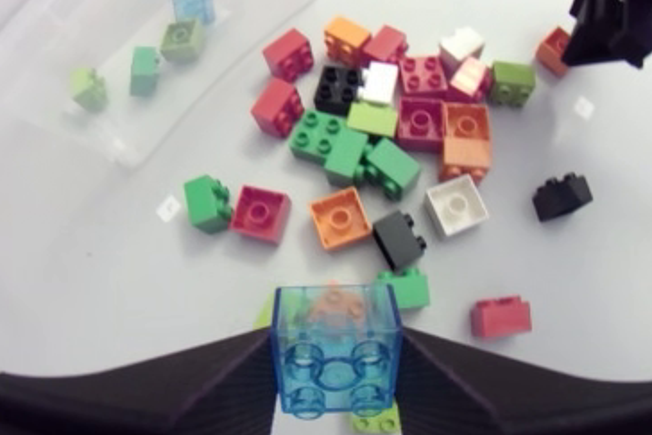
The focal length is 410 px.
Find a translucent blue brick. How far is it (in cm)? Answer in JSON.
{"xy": [337, 346], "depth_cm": 9.6}
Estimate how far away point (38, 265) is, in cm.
29.5
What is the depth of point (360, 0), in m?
0.319
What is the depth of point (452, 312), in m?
0.258
